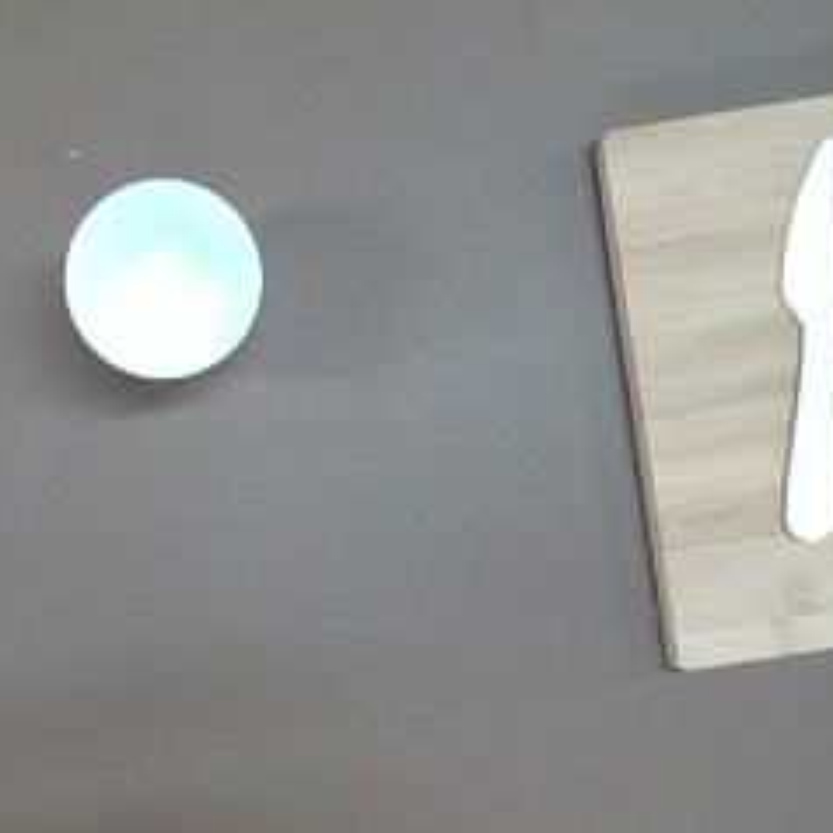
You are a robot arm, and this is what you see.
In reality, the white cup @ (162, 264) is 7.6 cm wide.
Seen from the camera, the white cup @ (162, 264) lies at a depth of 53.9 cm.
